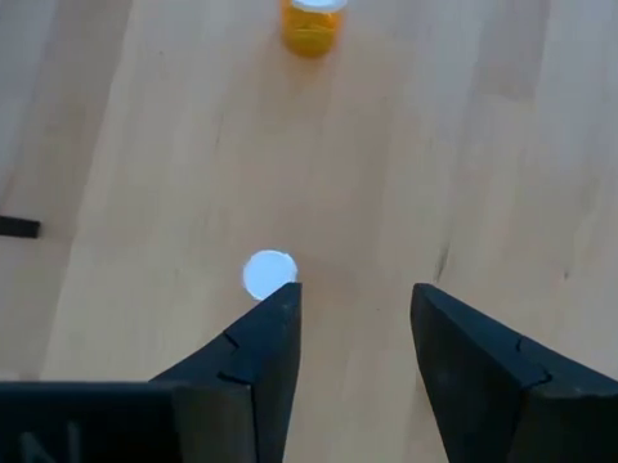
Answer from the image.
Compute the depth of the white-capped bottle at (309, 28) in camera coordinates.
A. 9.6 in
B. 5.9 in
A. 9.6 in

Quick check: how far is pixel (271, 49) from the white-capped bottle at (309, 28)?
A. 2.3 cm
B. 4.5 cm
B. 4.5 cm

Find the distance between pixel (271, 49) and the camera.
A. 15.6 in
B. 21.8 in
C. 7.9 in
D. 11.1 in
D. 11.1 in

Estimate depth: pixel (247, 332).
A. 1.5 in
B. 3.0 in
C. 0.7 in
B. 3.0 in

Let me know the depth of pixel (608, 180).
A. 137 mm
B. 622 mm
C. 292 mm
C. 292 mm

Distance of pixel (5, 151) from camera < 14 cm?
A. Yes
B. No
B. No

